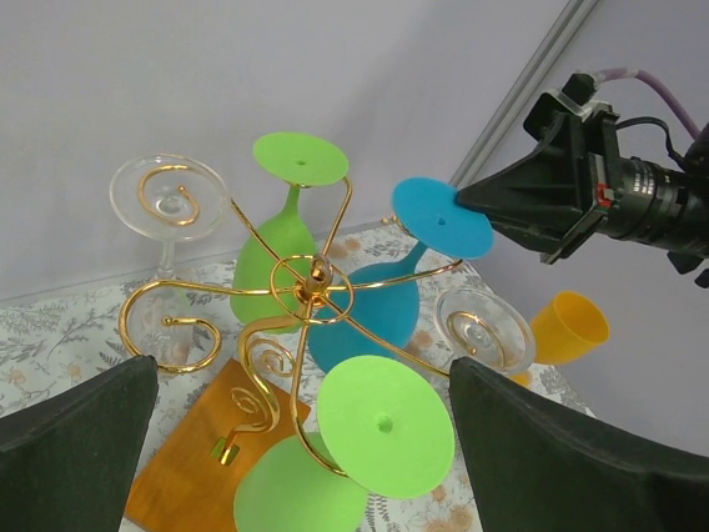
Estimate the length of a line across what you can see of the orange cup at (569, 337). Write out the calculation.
Real span ≈ 8.0 cm
Edge pixels: (548, 303), (581, 356)
Apparent span = √((581 − 548)² + (356 − 303)²) = 62 px
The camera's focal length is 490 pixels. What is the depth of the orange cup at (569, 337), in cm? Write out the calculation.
Depth = focal length × real span ÷ apparent span = 490 × 8.0 ÷ 62 = 63.2 cm
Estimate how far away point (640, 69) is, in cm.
65.5
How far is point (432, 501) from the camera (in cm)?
59.8
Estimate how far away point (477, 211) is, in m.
0.336
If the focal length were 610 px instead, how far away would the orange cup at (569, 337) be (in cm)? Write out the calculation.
Depth = focal length × real span ÷ apparent span = 610 × 8.0 ÷ 62 = 78.7 cm
